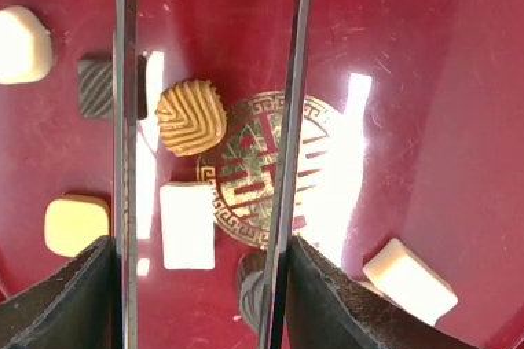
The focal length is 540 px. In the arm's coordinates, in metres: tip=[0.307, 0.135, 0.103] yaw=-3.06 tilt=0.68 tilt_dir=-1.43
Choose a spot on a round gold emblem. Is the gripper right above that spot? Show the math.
Round gold emblem: at (239, 166)
Spot straight below the gripper: (211, 189)
Offset right in the image ~ 0.012 m
Offset up in the image ~ 0.007 m
Image right, in the arm's axes = (cos(yaw), sin(yaw)) = (cos(-3.06), sin(-3.06)) = (-0.997, -0.082)
Image up, in the arm's axes = (-sin(yaw), cos(yaw)) = (0.082, -0.997)
Move = offset right * image right + offset up * image up = 0.012 * (-0.997, -0.082) + 0.007 * (0.082, -0.997) = (-0.011, -0.008) m
Target = tip + move = (0.307, 0.135) + (-0.011, -0.008) = (0.296, 0.127) m
Distance to move = sqrt((-0.011)**2 + (-0.008)**2) = 0.014 m
Lined up (within 0.02 m)? 0.014 < 0.02, so yes
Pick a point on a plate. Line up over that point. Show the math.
Plate: at (479, 114)
Spot straight below the gripper: (211, 189)
Offset right in the image ~ 0.112 m
Offset up in the image ~ 0.031 m
Image right, in the arm's axes = (cos(yaw), sin(yaw)) = (cos(-3.06), sin(-3.06)) = (-0.997, -0.082)
Image up, in the arm's axes = (-sin(yaw), cos(yaw)) = (0.082, -0.997)
Move = offset right * image right + offset up * image up = 0.112 * (-0.997, -0.082) + 0.031 * (0.082, -0.997) = (-0.109, -0.040) m
Target = tip + move = (0.307, 0.135) + (-0.109, -0.040) = (0.198, 0.095) m
Distance to move = sqrt((-0.109)**2 + (-0.040)**2) = 0.116 m
Lined up before moving (within 0.02 m)? 0.116 >= 0.02, so no
